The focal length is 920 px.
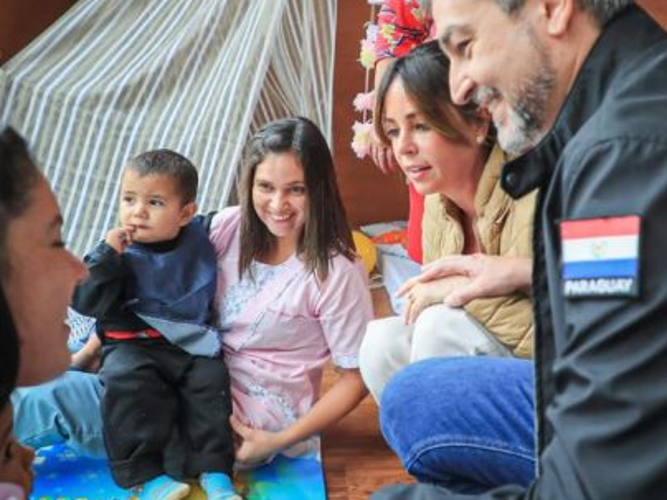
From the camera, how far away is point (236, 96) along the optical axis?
341cm

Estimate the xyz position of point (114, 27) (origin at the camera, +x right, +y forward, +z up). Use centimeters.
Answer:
(-89, 386, 91)

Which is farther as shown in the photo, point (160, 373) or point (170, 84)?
point (170, 84)

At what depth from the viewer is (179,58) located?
364 cm

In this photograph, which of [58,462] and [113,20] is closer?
[58,462]

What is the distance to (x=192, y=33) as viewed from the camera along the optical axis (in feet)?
11.9

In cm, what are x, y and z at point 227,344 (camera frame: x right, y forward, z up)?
(-25, 227, -22)

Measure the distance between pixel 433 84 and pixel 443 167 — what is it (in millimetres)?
159

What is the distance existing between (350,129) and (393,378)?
353 centimetres

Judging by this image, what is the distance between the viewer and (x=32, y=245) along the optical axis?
93 centimetres

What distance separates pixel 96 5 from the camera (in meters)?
3.88

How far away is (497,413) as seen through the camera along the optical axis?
1.28m

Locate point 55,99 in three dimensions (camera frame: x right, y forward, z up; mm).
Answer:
(-1066, 3669, 582)

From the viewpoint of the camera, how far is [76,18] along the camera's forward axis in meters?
3.86

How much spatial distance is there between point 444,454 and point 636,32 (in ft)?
2.12

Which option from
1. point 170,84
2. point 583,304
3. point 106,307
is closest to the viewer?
point 583,304

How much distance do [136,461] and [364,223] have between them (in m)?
3.01

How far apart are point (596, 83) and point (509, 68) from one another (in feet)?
0.42

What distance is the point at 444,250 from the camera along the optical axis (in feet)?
6.19

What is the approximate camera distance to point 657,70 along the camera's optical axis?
2.84 feet

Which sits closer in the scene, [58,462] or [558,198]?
[558,198]

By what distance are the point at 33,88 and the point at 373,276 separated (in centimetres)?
159

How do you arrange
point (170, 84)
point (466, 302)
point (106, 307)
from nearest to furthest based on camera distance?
point (466, 302), point (106, 307), point (170, 84)
